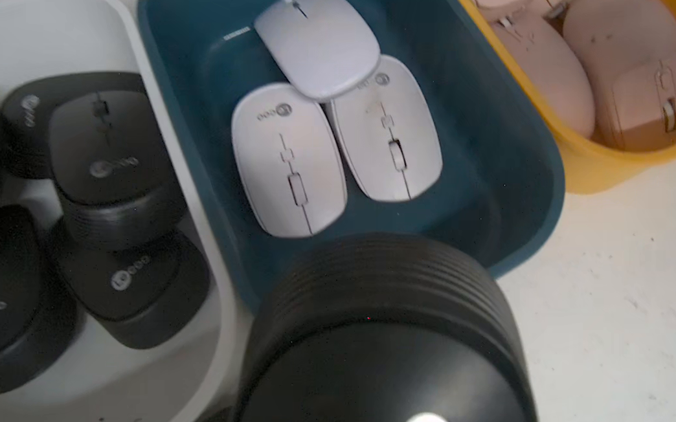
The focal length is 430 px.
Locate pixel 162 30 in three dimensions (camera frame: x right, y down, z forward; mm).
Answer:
(-101, -99, 266)

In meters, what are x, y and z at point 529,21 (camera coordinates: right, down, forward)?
(0.125, -0.115, 0.274)

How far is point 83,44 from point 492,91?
0.823 ft

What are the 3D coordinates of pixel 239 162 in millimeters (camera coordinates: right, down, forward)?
(-56, -26, 260)

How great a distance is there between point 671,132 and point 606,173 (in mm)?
68

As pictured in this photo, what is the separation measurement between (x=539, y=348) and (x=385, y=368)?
0.200 meters

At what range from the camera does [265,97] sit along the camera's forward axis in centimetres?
26.6

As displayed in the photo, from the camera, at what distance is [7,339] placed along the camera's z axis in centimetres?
22.4

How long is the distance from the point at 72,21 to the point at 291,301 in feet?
0.896

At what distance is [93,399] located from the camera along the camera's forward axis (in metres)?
0.240

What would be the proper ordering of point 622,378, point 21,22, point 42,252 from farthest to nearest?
point 21,22, point 42,252, point 622,378

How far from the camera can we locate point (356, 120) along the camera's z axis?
0.261 m

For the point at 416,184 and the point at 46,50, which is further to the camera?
the point at 46,50

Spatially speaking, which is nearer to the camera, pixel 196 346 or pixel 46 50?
pixel 196 346

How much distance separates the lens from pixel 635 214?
10.22 inches

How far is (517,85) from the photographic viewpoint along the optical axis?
0.727ft

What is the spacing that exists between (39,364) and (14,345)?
1.5 centimetres

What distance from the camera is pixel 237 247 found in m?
0.204

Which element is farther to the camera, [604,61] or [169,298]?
[604,61]

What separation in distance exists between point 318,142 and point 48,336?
0.552ft

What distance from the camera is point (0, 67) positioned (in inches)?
11.20

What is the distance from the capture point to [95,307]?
0.228 m

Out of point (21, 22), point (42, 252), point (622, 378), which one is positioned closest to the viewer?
point (622, 378)
